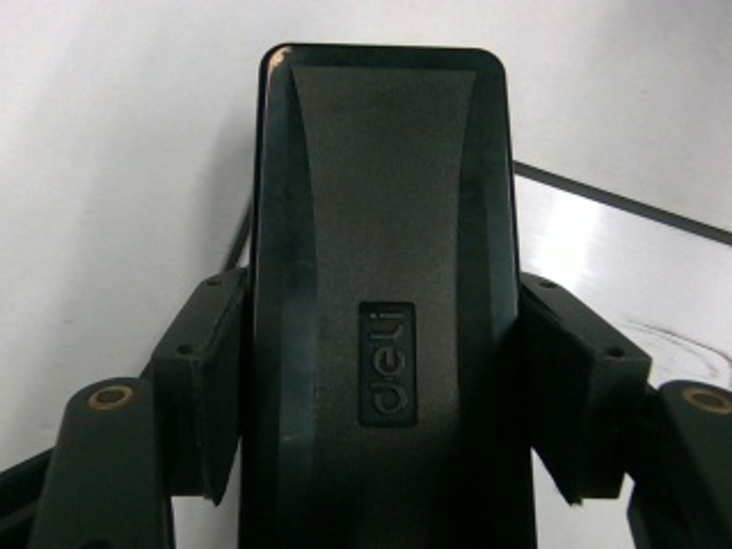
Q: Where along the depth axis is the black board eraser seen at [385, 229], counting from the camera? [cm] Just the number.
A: 8.3
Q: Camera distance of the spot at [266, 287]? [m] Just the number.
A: 0.079
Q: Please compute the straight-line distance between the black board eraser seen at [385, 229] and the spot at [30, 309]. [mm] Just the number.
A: 92
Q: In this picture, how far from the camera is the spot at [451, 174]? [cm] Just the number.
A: 8.6
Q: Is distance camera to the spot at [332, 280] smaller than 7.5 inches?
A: Yes
